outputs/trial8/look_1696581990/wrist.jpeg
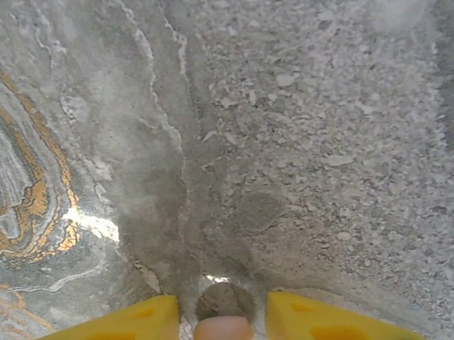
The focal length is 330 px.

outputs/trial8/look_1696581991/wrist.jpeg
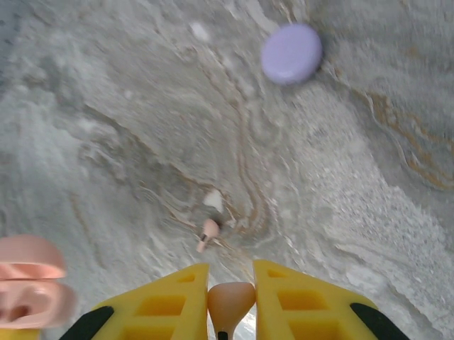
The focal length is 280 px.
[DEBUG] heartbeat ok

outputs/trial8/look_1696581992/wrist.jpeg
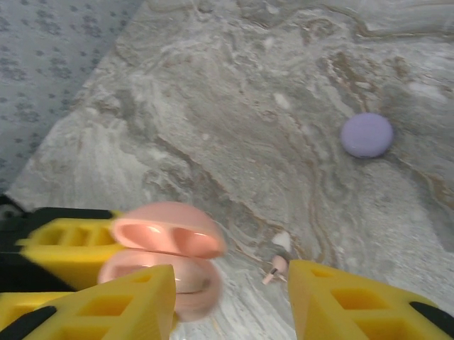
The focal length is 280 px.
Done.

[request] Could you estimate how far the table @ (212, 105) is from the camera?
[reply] 40.7 centimeters
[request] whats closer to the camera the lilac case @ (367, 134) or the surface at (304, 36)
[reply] the lilac case @ (367, 134)
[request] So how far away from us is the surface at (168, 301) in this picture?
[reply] 8.7 centimeters
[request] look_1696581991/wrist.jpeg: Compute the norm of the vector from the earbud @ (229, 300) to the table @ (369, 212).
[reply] 14.3 centimeters
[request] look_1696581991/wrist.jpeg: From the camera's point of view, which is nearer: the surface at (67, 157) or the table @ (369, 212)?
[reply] the table @ (369, 212)
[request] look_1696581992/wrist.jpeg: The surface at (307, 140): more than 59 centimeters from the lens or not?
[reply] no
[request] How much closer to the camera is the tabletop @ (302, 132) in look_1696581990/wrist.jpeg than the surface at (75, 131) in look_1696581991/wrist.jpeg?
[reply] 30.1 centimeters
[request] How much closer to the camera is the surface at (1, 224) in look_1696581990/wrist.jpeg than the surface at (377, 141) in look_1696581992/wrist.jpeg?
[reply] 18.9 centimeters
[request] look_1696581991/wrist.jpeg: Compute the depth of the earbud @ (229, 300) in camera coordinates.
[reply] 8.9 centimeters
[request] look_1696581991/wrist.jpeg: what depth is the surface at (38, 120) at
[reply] 43.3 centimeters
